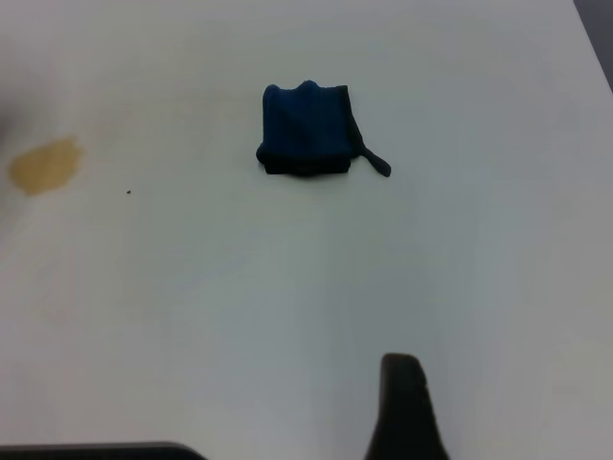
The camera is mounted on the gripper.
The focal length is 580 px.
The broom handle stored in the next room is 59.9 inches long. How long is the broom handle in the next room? 59.9 inches
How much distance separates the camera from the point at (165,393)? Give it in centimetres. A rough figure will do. About 47 centimeters.
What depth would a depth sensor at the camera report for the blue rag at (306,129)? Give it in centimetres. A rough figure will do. About 59 centimeters.
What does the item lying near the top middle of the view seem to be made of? It seems to be made of soft fabric.
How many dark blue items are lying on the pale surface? There is one dark blue item.
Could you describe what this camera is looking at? The camera looks down at a pale, mostly bare surface with a small dark blue item, which looks like folded fabric, lying on it. There is a blurry tan patch and a tiny dark speck toward the left. Black parts, probably belonging to the gripper, poke in at the bottom edge.
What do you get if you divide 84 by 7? Dividing 84 by 7 gives 12.
